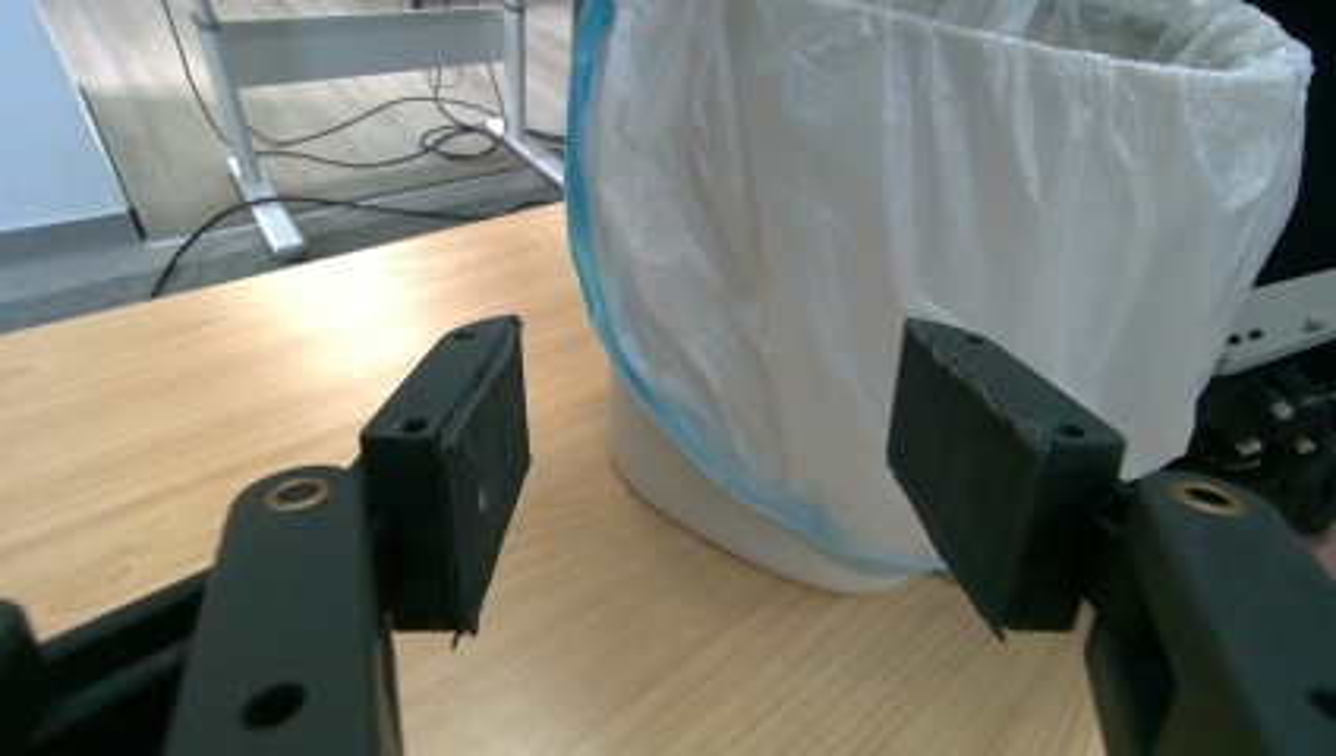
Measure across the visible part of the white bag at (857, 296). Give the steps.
Physical span ≈ 20.0 cm
Edges: (587, 296), (1243, 296)
Span in the image = 1243 − 587 = 656 px
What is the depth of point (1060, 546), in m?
0.078
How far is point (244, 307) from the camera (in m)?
0.426
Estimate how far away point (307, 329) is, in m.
0.416
